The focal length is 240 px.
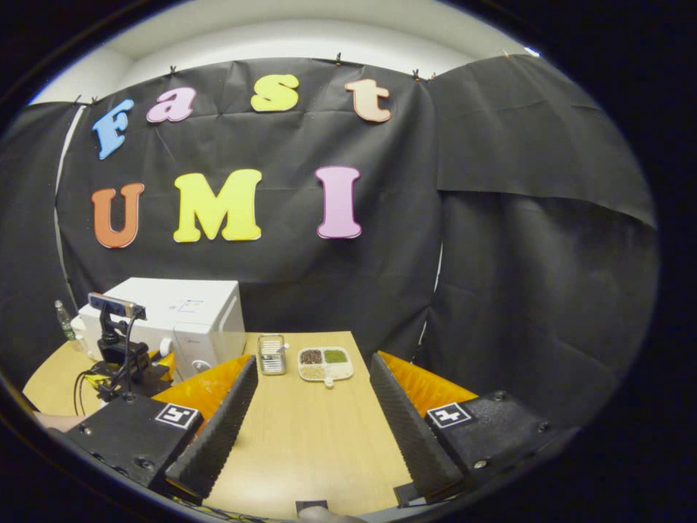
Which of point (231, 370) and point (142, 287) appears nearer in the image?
point (231, 370)

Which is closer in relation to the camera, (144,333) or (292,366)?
(144,333)

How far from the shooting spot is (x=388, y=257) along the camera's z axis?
0.909m

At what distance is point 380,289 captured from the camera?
3.047 ft

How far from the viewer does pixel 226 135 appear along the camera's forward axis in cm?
68.9

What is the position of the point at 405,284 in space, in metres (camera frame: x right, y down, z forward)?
(0.237, 0.104, 0.933)

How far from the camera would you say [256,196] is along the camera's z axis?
2.581ft

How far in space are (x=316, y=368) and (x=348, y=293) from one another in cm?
38.1

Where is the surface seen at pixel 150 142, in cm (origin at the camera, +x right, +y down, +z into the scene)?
(-79.0, -59.7, 57.4)

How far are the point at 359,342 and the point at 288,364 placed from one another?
0.421 m

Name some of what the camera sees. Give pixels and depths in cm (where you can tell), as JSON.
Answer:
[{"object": "wire basket", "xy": [272, 354]}, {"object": "wooden table", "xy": [303, 443], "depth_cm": 34.0}, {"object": "sectioned dish", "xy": [325, 364], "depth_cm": 61.9}]

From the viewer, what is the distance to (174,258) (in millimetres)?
735

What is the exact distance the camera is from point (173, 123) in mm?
588

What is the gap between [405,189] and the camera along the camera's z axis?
85.9 cm

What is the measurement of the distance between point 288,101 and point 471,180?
772 millimetres

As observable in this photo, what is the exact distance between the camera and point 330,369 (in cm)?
59.7

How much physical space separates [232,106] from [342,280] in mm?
935
